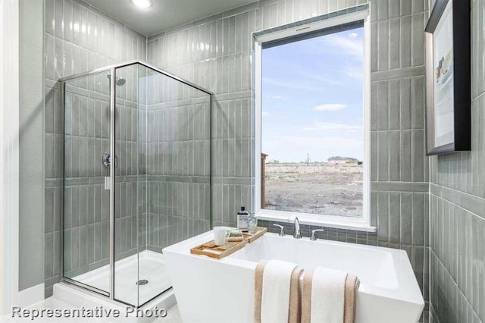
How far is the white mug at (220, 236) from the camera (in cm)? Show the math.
Edge pixels: (220, 226), (220, 246)
Real span ≈ 14.1 cm
Span in the image = 246 - 226 = 20 px
Focal length ≈ 260 px
Depth = focal length · real span / span in the image = 260 · 14.1 / 20 = 183.3 cm
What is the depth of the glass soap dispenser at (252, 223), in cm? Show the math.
Edge pixels: (252, 212), (252, 233)
Real span ≈ 18.5 cm
Span in the image = 233 - 212 = 21 px
Depth = focal length · real span / span in the image = 260 · 18.5 / 21 = 229.0 cm
